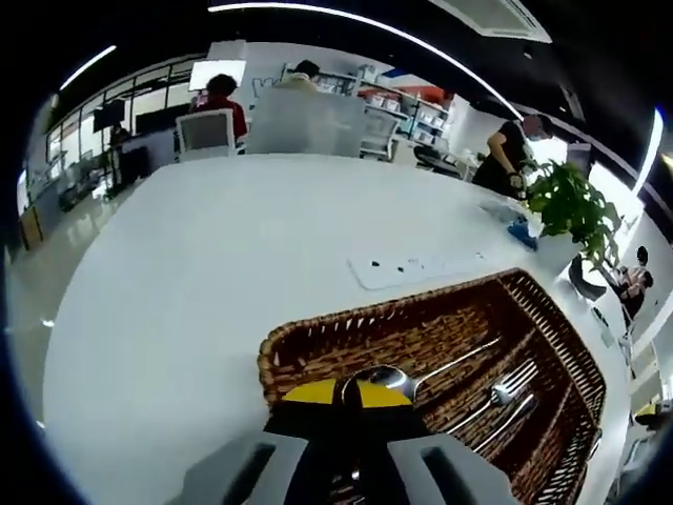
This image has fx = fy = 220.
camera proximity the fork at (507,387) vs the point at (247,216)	The fork at (507,387).
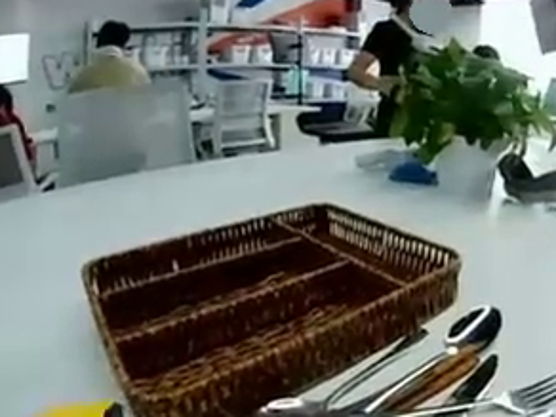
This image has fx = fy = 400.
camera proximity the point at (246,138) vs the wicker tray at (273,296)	The wicker tray at (273,296).
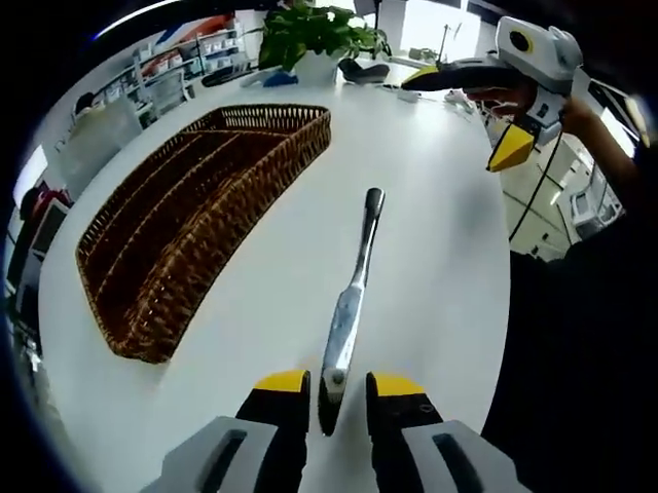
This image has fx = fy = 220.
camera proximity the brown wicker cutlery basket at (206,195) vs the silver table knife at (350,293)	The silver table knife.
